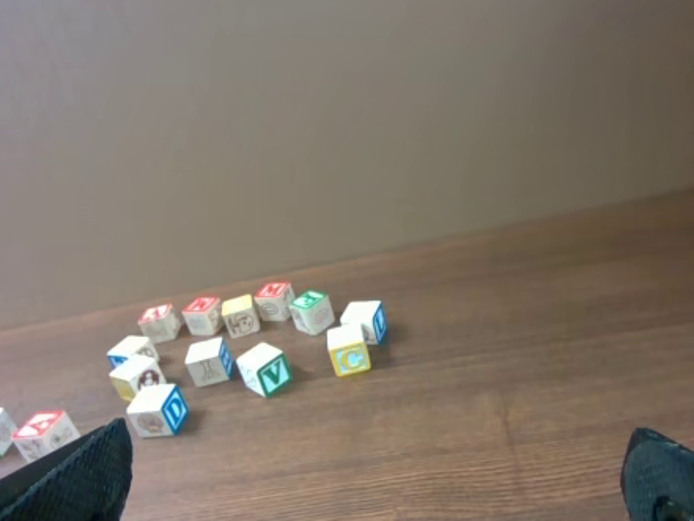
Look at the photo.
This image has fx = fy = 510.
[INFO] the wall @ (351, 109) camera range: 22.1 inches
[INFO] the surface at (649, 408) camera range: 12.3 inches
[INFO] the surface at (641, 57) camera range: 20.6 inches
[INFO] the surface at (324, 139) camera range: 22.7 inches
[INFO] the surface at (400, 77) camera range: 21.4 inches
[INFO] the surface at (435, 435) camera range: 13.4 inches
